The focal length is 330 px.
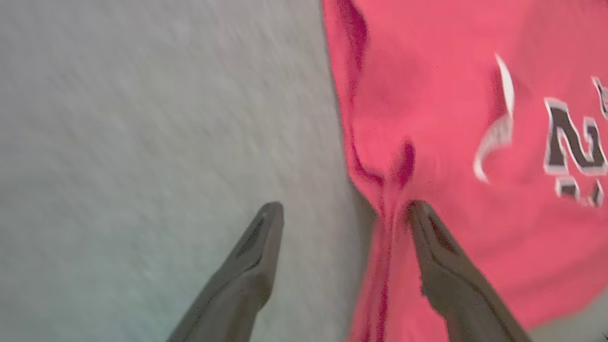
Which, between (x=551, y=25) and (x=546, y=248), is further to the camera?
(x=551, y=25)

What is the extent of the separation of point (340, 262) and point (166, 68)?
94 millimetres

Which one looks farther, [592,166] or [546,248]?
[592,166]

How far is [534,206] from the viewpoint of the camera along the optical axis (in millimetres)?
177

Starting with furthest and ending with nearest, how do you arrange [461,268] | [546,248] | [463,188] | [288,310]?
[546,248]
[463,188]
[288,310]
[461,268]

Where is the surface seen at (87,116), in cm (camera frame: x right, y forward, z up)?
(-6.2, 10.2, 1.6)

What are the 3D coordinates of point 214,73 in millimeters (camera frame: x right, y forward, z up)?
(-30, 118, 33)

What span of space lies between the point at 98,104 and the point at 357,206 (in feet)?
0.314

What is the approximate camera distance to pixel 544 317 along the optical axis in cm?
18.8

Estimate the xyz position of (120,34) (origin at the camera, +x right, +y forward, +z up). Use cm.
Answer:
(-5.6, 10.8, 4.2)

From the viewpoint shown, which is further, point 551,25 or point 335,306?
point 551,25

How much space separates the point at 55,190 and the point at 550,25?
29.8cm

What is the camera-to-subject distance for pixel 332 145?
5.29 inches

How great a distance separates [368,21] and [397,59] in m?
0.020

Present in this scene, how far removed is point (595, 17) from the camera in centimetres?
25.9

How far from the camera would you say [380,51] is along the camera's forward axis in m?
0.138

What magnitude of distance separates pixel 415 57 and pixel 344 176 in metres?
0.068

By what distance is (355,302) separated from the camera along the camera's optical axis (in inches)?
5.25

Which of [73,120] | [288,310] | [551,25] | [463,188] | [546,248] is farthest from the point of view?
[551,25]

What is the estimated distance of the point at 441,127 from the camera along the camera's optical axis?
0.146m

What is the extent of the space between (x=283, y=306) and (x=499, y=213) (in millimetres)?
123

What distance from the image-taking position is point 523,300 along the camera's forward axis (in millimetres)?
179

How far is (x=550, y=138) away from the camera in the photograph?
0.197m
